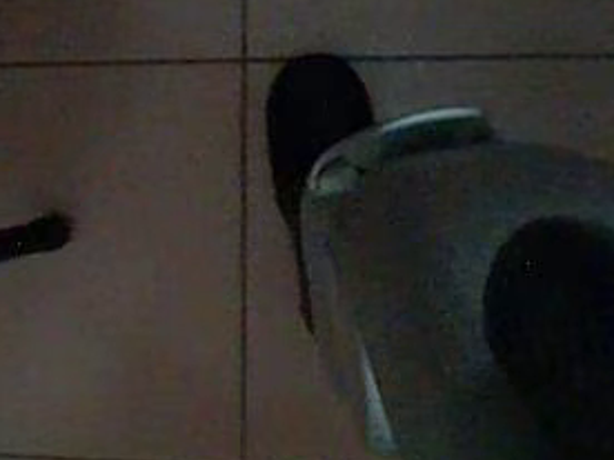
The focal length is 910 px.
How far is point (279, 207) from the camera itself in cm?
64.9

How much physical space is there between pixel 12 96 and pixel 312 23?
21.8cm

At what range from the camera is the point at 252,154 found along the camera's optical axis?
25.20 inches

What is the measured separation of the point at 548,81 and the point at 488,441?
1.780 feet

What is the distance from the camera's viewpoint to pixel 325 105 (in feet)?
1.994

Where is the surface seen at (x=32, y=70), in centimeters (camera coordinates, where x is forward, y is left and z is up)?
(62.0, 19.4, 11.4)

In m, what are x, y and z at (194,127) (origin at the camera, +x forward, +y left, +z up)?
(0.633, 0.079, 0.072)

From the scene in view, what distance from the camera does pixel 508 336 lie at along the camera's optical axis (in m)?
0.105

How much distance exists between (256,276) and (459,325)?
52.9cm

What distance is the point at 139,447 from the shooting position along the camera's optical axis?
2.197 feet

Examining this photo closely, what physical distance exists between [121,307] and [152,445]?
10.7 centimetres

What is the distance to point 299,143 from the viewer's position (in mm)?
610

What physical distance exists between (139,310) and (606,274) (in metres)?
0.585

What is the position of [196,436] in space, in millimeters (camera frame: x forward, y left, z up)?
(668, 82, -153)

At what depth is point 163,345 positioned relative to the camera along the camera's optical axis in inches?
25.89

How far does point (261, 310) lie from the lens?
658 mm

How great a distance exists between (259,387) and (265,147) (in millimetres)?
176

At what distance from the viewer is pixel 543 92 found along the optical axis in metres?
0.623
